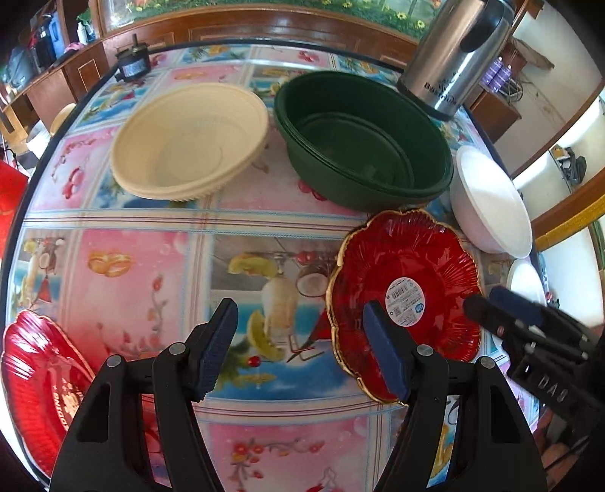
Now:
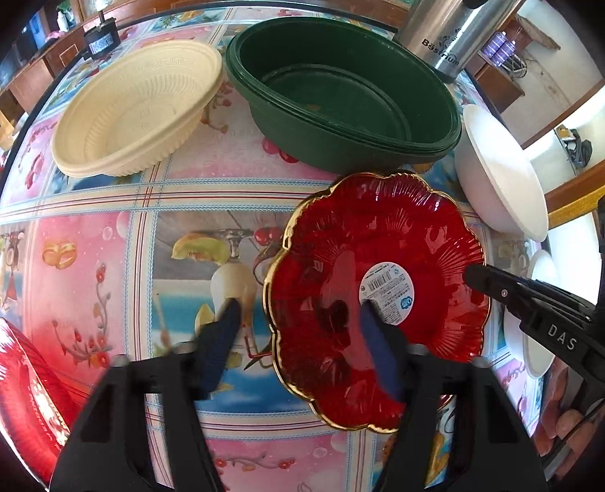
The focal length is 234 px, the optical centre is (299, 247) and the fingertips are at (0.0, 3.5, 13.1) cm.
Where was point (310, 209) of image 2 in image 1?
[354, 240]
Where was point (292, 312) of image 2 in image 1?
[343, 315]
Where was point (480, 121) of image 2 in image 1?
[470, 159]
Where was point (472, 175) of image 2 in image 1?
[462, 206]
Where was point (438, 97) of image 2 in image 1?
[436, 145]
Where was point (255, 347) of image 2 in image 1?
[296, 344]
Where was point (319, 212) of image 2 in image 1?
[360, 242]
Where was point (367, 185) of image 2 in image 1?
[392, 220]
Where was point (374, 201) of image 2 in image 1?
[396, 233]
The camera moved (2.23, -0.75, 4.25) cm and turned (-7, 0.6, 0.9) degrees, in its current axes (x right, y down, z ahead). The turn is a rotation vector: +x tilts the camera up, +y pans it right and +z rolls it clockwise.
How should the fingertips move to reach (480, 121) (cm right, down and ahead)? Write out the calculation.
Match in image 1: (470, 159)
Lens distortion: too large to triangulate
Depth by eye: about 16.4 cm
Right of the camera: about 19.1 cm
Down from the camera: about -13.4 cm
From the fingertips = (right, down, depth) - fingertips = (19.1, -13.4, 16.4) - (0.0, 3.5, 13.1) = (19.1, -16.9, 3.3) cm
Between the fingers? no
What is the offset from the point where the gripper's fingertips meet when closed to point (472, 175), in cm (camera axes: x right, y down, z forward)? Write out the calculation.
Match in image 1: (462, 206)
Lens distortion: too large to triangulate
Depth by eye: about 14.8 cm
Right of the camera: about 14.3 cm
Down from the camera: about -6.0 cm
From the fingertips = (right, down, depth) - fingertips = (14.3, -6.0, 14.8) - (0.0, 3.5, 13.1) = (14.3, -9.5, 1.7) cm
Between the fingers? no
